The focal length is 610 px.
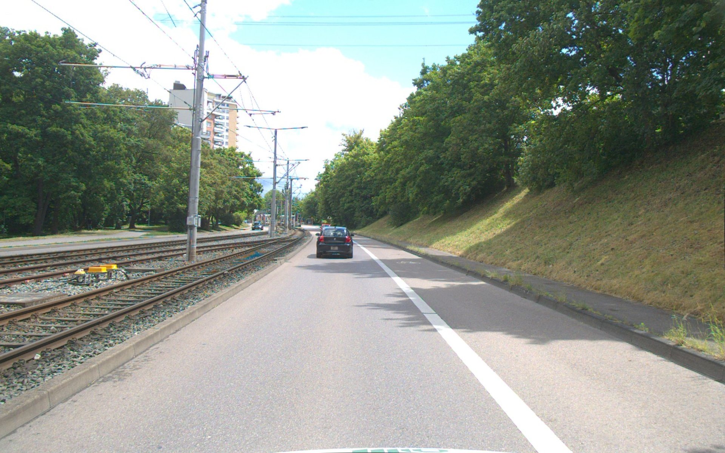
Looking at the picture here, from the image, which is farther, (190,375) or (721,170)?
(721,170)

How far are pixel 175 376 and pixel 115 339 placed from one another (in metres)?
1.99

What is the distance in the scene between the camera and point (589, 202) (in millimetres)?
24172

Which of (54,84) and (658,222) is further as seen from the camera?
(54,84)

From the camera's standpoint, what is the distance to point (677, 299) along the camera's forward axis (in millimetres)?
10341

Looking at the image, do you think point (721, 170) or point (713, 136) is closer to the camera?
point (721, 170)

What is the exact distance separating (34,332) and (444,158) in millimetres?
43180

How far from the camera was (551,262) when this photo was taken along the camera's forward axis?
17.5 metres

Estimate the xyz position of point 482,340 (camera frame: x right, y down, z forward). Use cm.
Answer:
(155, 152, 827)

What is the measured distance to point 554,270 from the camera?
1645cm

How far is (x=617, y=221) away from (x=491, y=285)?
16.3ft

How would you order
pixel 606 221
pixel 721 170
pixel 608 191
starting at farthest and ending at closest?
pixel 608 191, pixel 606 221, pixel 721 170

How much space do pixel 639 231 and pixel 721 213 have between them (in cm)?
239

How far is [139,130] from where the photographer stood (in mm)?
75563

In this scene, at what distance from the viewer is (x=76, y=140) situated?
52.0 m

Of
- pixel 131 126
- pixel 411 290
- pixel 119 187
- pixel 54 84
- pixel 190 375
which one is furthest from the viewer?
pixel 131 126

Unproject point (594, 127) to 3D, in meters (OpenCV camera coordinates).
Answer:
(10.24, -4.09, 27.59)

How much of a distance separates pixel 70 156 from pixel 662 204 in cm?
5659

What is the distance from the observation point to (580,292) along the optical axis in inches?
498

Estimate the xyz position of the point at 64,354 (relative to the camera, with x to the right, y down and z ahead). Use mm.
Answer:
(-3625, 1498, 7273)

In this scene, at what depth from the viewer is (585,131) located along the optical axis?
79.2 feet

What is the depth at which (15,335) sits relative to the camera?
27.9ft

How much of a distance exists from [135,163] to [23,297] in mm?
60680
